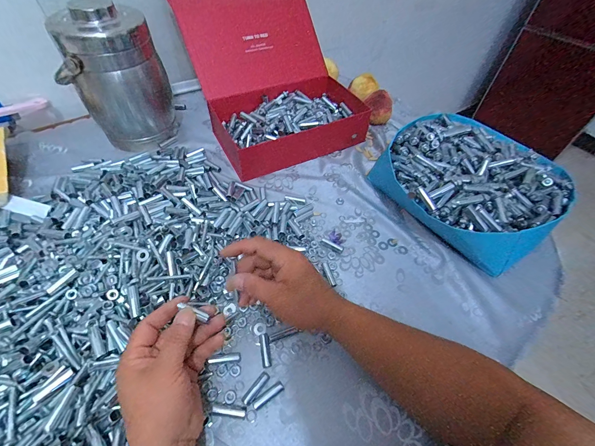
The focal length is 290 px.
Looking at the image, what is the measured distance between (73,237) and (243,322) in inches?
10.68

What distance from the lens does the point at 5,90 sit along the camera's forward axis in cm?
57.9

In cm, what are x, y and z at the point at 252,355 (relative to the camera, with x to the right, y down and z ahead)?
(-5.8, 17.0, 36.7)

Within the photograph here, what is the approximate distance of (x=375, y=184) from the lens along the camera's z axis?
22.37 inches

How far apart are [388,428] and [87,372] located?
1.126 feet

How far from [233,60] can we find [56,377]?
61.2 centimetres

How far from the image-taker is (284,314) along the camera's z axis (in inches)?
12.06

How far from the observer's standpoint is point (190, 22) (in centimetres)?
57.4

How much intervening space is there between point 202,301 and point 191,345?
0.256 feet

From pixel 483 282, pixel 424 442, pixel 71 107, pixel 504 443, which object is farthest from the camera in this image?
pixel 71 107

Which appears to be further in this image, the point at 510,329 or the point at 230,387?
the point at 510,329

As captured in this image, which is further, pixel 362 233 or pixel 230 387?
pixel 362 233

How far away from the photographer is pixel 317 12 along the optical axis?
1.135 m

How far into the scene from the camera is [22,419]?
0.292m

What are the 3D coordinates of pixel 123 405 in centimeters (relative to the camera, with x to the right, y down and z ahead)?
(-15.5, 16.3, 25.5)

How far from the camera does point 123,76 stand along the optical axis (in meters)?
0.517

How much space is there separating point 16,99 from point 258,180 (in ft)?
1.775

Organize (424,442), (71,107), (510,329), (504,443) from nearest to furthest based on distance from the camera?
(504,443) < (424,442) < (510,329) < (71,107)

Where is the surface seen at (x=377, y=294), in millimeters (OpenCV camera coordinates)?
(121, 107, 434)

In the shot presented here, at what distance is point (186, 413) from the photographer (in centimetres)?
26.4

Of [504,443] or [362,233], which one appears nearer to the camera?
[504,443]

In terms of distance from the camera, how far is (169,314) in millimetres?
316

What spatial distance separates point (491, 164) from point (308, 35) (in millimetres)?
480
